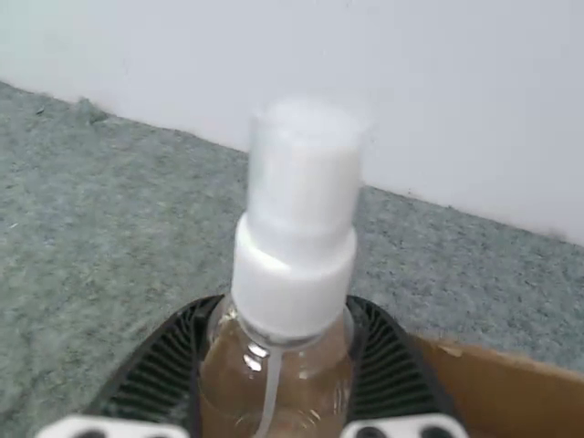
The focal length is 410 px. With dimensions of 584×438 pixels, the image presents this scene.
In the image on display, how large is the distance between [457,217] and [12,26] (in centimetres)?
42.4

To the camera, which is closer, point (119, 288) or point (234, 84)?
point (119, 288)

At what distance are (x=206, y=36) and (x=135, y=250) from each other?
0.166 meters

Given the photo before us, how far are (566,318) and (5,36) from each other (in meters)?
0.507

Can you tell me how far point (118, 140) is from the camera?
0.344 meters

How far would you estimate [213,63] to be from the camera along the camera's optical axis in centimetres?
31.4

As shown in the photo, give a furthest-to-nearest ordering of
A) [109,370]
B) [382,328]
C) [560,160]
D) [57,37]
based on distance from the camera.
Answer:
[57,37], [560,160], [109,370], [382,328]

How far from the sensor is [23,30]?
1.225ft

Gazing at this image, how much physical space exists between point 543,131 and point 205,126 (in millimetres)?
250

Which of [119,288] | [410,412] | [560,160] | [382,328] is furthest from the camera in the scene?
[560,160]

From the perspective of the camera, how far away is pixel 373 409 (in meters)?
0.082

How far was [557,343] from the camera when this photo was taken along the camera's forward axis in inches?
8.34

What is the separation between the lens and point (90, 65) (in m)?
0.363

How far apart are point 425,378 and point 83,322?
0.180m

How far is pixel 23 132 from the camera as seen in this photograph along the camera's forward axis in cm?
34.7

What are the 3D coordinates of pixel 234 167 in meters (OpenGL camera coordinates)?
(-0.053, 0.041, -0.323)

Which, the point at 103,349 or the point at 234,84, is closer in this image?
the point at 103,349

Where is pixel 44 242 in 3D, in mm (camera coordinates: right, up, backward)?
(-154, -14, -248)

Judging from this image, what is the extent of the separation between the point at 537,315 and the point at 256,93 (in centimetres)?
23.6

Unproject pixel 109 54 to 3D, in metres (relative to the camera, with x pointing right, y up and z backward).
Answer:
(-0.161, 0.139, -0.348)

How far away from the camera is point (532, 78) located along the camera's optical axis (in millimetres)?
236

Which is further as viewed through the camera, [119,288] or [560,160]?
[560,160]

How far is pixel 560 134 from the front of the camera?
0.246 metres
